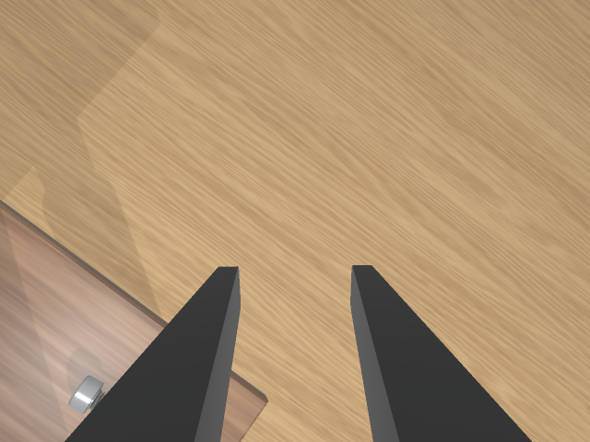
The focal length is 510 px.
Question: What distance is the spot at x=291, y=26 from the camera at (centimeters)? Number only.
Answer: 127.3

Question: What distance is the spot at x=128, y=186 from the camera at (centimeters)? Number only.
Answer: 116.3

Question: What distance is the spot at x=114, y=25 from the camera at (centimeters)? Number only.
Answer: 120.1

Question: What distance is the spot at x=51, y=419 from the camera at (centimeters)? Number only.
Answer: 38.0

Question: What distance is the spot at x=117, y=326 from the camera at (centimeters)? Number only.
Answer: 39.6

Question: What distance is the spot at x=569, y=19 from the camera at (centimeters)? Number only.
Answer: 140.8

